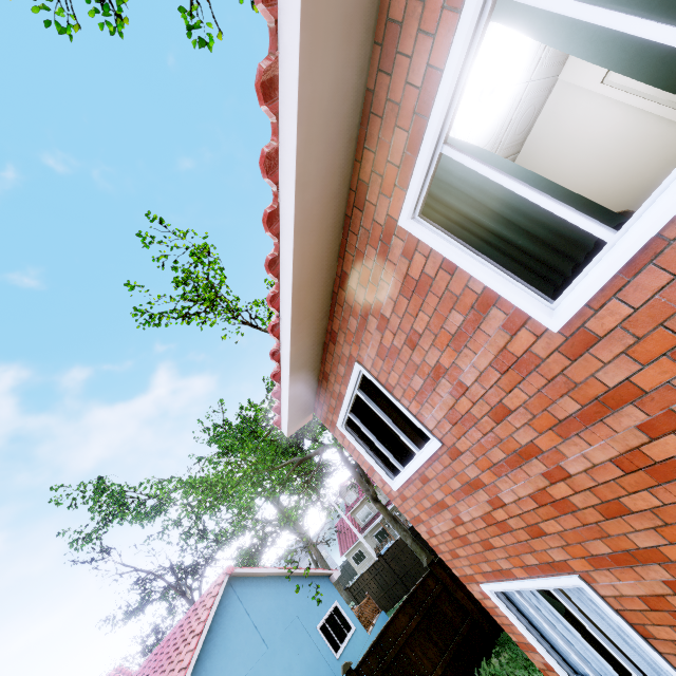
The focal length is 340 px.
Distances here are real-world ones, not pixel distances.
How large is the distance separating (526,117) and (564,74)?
2.04 ft

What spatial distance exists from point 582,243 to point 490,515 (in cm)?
309

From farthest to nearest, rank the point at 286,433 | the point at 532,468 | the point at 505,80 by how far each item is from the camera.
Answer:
the point at 286,433, the point at 505,80, the point at 532,468

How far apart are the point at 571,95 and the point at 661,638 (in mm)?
6020

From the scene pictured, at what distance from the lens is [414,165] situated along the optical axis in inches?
95.0

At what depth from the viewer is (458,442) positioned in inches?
140

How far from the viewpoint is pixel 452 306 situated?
2.76 m

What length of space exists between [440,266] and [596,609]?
12.7 feet

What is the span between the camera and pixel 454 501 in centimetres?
418

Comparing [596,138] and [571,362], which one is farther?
[596,138]

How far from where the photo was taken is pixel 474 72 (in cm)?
328

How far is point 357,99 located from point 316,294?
1853 mm

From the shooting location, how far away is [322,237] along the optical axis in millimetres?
3178

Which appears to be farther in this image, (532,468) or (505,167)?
(532,468)

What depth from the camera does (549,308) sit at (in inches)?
86.0

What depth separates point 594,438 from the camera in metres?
2.38

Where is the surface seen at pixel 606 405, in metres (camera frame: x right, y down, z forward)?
(1.75, 0.44, 2.20)

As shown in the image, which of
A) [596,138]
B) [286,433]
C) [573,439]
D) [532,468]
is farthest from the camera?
[286,433]

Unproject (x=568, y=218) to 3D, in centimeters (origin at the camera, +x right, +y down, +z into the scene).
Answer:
(128, -66, 187)

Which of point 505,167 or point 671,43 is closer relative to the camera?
point 671,43

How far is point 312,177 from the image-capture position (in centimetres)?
261

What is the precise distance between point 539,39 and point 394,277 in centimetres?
176

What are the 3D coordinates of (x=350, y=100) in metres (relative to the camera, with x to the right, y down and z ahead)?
(0.09, -1.67, 2.38)
